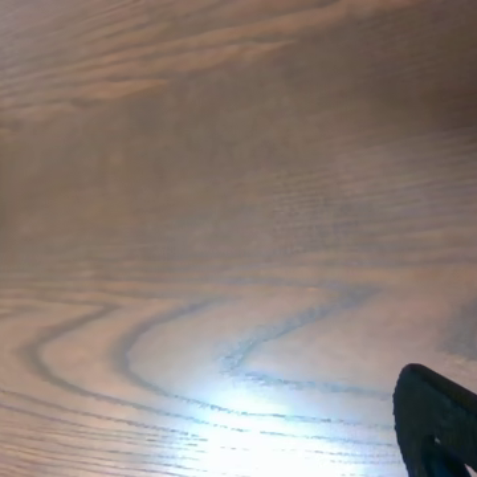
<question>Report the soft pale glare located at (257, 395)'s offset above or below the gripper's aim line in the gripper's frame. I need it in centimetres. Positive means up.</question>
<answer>-14.7</answer>
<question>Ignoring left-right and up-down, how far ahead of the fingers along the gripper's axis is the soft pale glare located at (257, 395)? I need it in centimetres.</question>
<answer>14.8</answer>
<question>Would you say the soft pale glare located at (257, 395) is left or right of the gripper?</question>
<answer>right</answer>
